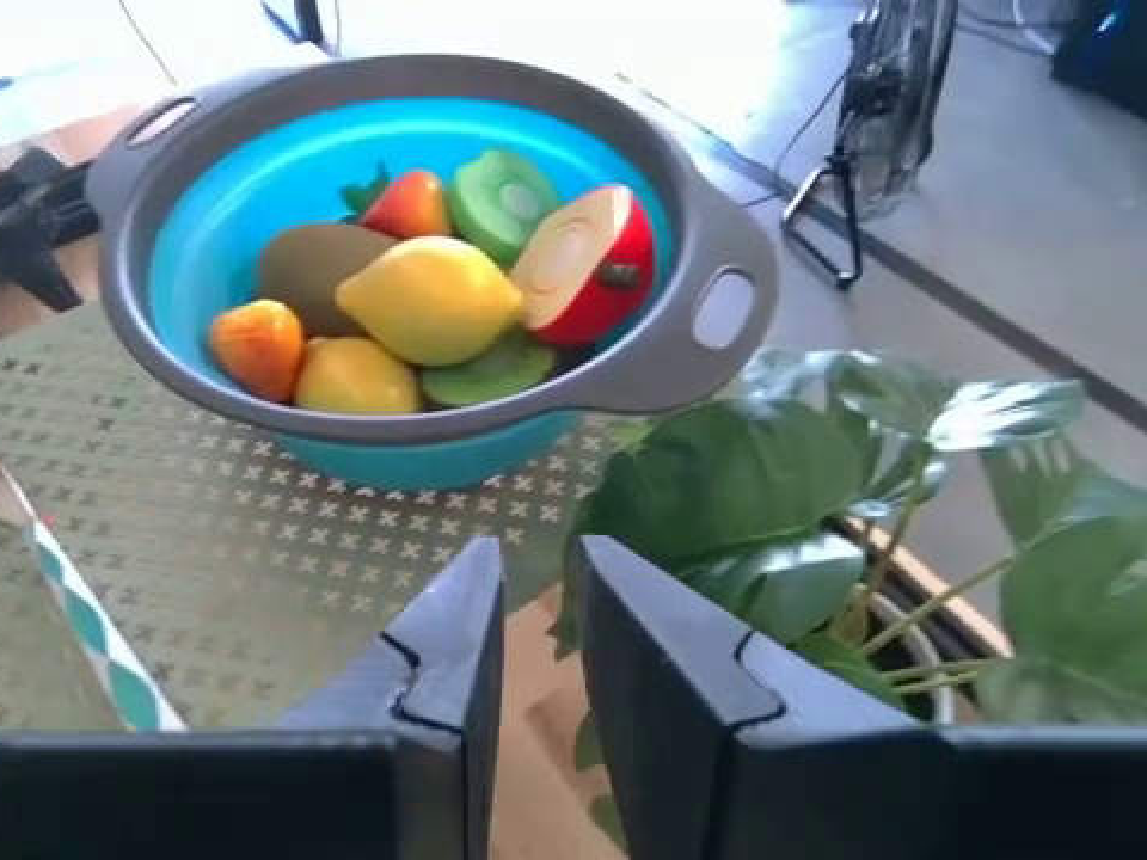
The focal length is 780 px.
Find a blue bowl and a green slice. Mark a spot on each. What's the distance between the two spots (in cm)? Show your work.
Blue bowl: pixel (187, 230), depth ≈ 28.5 cm
Green slice: pixel (512, 369), depth ≈ 26.2 cm
Difference across the image ≈ 13.1 cm
Depth difference = 28.5 - 26.2 = 2.3 cm
Distance = sqrt(difference across the image^2 + depth difference^2) = sqrt(13.1^2 + 2.3^2) = 13.3 cm
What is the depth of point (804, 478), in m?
0.199
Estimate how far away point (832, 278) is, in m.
1.790
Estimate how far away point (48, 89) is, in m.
2.513
